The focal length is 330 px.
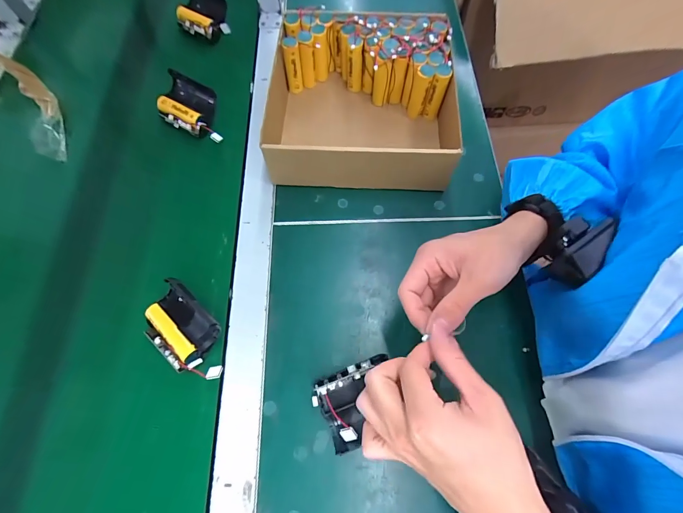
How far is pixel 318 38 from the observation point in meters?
0.440

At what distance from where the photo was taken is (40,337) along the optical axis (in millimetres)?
439

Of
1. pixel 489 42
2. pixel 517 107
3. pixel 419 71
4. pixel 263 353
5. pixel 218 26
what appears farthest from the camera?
pixel 517 107

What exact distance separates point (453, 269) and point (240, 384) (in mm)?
243

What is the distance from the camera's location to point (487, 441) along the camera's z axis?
0.190m

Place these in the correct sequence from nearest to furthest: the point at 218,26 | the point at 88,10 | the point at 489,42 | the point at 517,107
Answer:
the point at 218,26, the point at 489,42, the point at 517,107, the point at 88,10

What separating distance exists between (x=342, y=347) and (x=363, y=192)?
0.200 metres

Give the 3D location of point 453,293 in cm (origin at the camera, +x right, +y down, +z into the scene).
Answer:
(8.7, 2.9, 25.2)

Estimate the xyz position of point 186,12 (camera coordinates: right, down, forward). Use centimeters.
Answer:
(-25.6, -40.3, 53.9)

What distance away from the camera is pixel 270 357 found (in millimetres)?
348

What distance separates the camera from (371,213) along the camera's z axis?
41.7cm

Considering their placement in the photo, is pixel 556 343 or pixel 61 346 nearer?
pixel 556 343

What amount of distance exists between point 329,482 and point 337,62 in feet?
1.774

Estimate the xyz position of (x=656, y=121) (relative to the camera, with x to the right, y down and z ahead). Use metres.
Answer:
(0.269, -0.115, 0.278)

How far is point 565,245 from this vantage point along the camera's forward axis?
0.269 meters

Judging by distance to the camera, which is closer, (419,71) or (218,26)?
(419,71)

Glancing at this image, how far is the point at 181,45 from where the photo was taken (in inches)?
22.97

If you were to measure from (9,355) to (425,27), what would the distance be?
0.692m

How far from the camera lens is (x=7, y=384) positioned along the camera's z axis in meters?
0.412

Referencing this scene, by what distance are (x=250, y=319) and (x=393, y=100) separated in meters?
0.363

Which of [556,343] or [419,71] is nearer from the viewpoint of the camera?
[556,343]

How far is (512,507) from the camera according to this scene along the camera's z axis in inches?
7.35

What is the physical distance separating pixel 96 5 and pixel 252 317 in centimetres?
109.6
